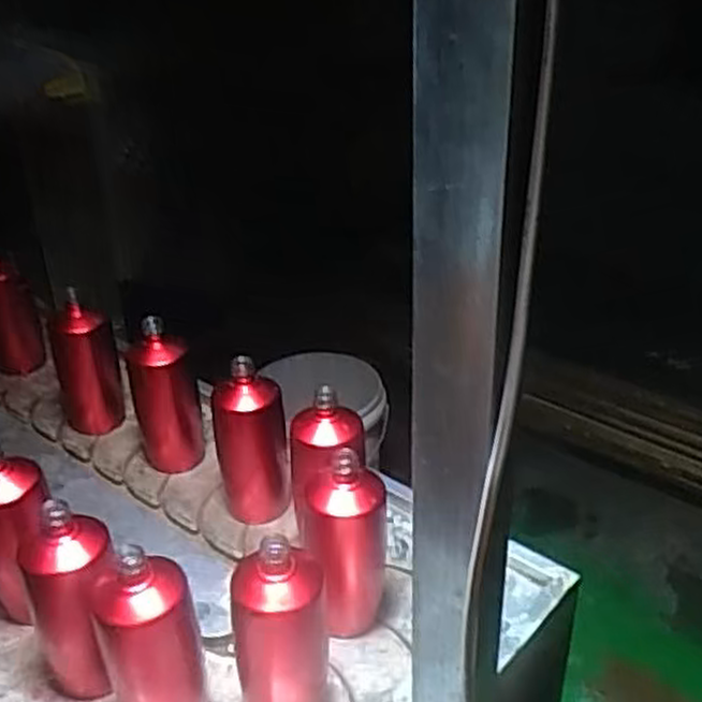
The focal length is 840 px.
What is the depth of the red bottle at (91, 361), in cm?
116.8
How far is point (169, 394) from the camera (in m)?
1.060
